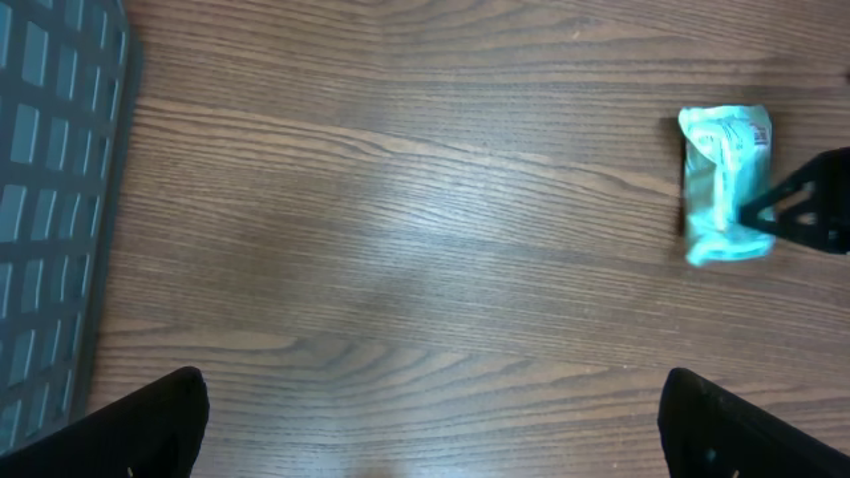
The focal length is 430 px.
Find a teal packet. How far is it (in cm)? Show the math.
Position in the image: (727, 132)
Endpoints: (724, 107), (732, 261)
Size in the image = sqrt((732 - 724)^2 + (261 - 107)^2) = 154 px
Real size ≈ 12.6 cm
Depth = focal length * real size / size in the image = 430 * 12.6 / 154 = 35.2 cm
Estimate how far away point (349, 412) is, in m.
0.332
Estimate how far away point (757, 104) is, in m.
0.369
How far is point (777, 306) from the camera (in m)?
0.374
